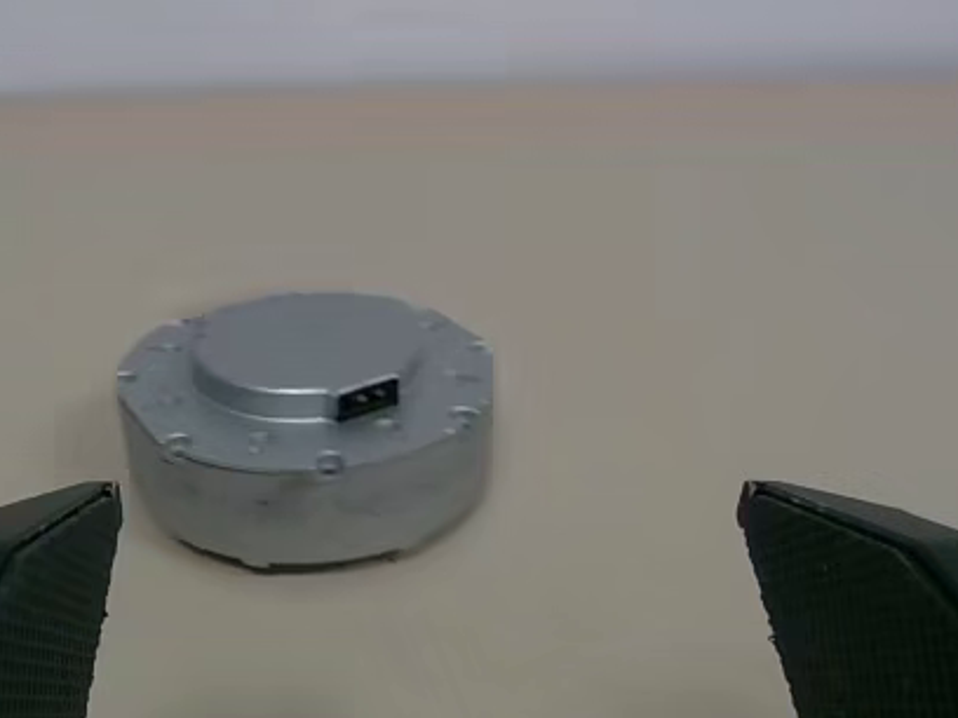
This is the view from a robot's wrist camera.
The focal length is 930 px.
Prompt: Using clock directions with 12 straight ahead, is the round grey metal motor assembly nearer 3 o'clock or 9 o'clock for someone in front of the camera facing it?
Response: 3 o'clock

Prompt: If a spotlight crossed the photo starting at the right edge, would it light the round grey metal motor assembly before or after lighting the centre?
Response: after

